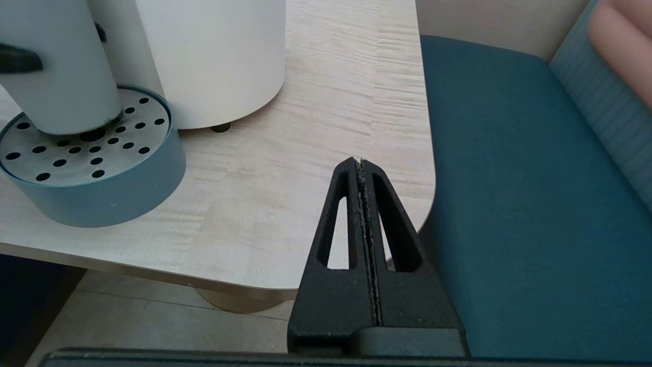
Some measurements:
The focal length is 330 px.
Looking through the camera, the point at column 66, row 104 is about 22.4 cm away.
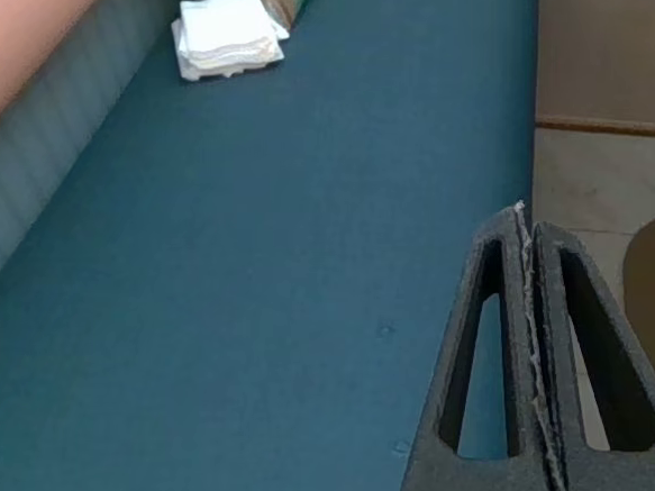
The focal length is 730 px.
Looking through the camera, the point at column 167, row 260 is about 78.8 cm away.
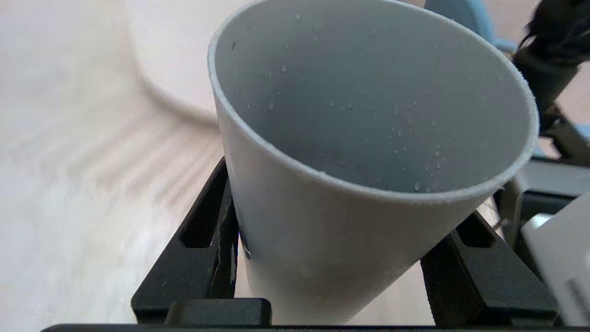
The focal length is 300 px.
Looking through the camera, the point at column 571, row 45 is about 39.6 cm away.
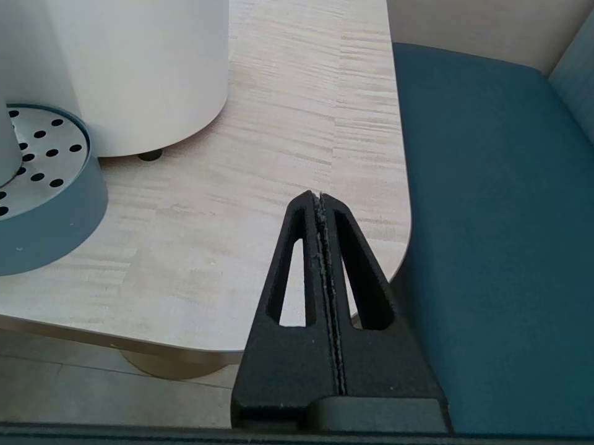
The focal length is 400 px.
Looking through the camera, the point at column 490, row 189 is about 76.7 cm away.
